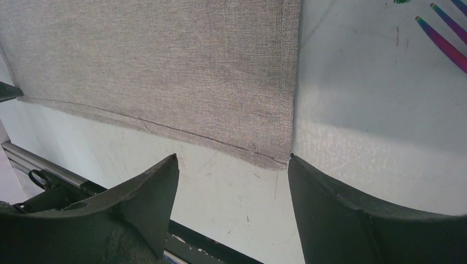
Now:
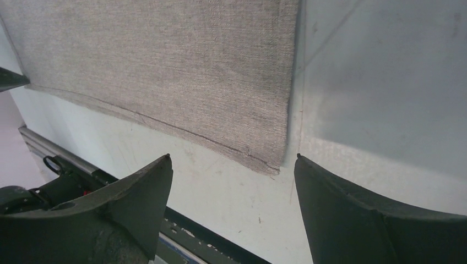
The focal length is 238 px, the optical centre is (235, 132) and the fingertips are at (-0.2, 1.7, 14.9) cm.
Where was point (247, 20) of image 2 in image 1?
[251, 21]
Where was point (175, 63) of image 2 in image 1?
[180, 66]
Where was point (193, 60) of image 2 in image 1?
[198, 62]
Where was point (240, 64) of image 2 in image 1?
[245, 63]
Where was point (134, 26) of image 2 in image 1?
[137, 32]
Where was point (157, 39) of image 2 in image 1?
[162, 44]
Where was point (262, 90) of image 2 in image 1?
[268, 86]
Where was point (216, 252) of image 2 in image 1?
[207, 256]
